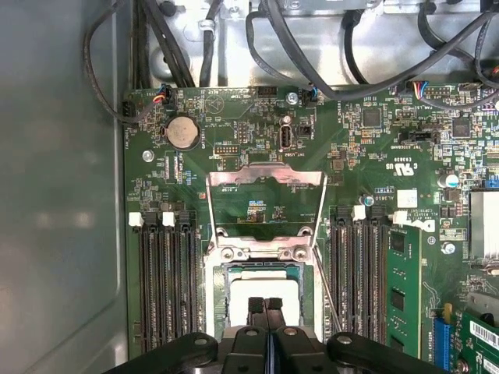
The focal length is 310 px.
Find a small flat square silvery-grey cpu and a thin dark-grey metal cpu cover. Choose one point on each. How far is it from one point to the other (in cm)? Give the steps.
Small flat square silvery-grey cpu: pixel (235, 300), depth ~ 19.4 cm
Thin dark-grey metal cpu cover: pixel (265, 174), depth ~ 19.7 cm
Gap across the image ~ 8.1 cm
Depth gap = 19.7 - 19.4 = 0.3 cm
Straight-line distance = sqrt(gap across the image**2 + depth gap**2) = sqrt(8.1**2 + 0.3**2) = 8.1 cm
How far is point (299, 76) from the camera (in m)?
0.212
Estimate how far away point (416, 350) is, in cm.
16.9
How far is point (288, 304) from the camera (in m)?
0.192
